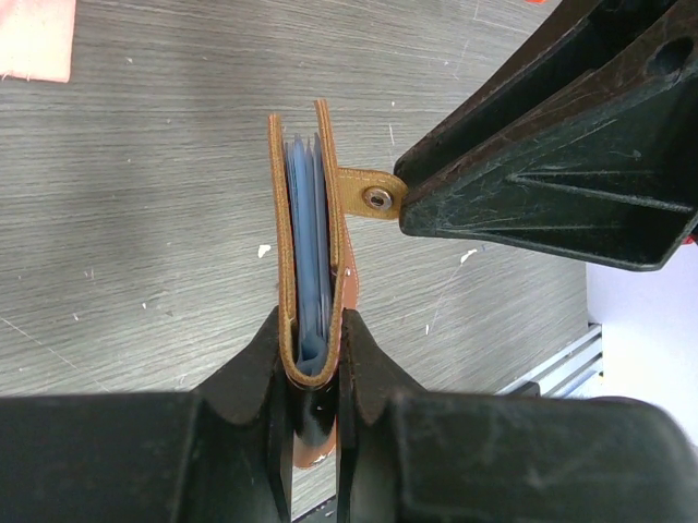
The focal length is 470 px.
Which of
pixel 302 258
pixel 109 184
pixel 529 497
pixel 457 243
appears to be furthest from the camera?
pixel 457 243

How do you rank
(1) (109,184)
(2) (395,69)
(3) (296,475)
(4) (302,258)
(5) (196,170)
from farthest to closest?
1. (2) (395,69)
2. (3) (296,475)
3. (5) (196,170)
4. (1) (109,184)
5. (4) (302,258)

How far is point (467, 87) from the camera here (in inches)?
17.81

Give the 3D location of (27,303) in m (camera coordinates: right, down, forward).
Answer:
(-0.152, 0.020, 0.212)

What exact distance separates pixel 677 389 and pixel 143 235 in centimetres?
69.8

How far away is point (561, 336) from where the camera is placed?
612 millimetres

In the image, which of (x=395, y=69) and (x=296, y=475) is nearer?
(x=296, y=475)

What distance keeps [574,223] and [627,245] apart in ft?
0.056

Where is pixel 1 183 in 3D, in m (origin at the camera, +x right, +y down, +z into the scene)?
(-0.158, -0.036, 0.203)

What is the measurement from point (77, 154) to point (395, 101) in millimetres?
246

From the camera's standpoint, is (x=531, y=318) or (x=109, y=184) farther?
(x=531, y=318)

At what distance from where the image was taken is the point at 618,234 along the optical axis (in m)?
0.151

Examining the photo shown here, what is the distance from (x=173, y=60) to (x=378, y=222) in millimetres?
188

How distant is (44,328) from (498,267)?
417 millimetres

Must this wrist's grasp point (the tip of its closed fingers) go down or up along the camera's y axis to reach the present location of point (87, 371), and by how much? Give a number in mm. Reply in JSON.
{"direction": "down", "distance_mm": 37}

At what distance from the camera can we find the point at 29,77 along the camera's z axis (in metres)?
0.206

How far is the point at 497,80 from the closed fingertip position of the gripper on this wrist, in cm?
9.5

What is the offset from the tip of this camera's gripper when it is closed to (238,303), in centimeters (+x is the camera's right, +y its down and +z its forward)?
(-5.7, 0.7, 14.1)

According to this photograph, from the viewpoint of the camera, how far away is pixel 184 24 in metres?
0.261

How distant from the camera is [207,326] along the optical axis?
27.6 centimetres

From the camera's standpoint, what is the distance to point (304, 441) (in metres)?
0.113

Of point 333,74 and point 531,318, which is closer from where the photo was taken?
point 333,74

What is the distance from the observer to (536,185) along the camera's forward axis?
13.8cm

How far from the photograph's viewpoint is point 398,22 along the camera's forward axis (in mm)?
384

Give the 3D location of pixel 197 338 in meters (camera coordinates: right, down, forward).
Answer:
(-0.089, 0.045, 0.272)

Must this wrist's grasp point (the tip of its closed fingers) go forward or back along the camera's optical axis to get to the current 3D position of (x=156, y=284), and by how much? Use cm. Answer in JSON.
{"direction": "forward", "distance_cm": 10.5}

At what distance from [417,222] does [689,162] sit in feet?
0.239
